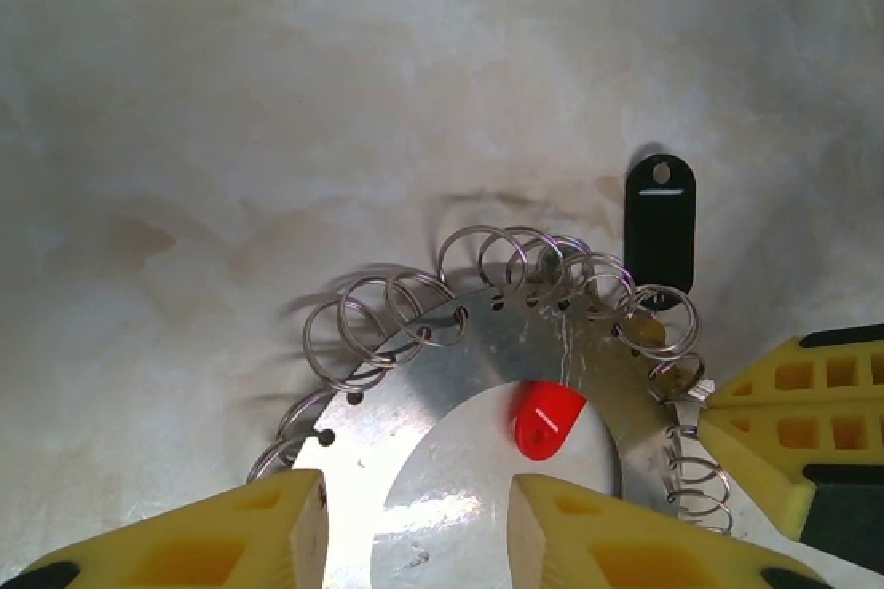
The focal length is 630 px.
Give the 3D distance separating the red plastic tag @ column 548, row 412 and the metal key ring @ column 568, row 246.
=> approximately 4.9 centimetres
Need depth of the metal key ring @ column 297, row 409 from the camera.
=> approximately 15.0 centimetres
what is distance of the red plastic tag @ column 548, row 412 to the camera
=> approximately 17.8 centimetres
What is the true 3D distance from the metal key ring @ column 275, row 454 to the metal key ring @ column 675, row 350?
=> approximately 13.1 centimetres
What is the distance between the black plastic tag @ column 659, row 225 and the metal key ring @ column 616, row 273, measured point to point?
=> approximately 2.0 centimetres
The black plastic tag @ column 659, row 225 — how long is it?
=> approximately 4.1 centimetres
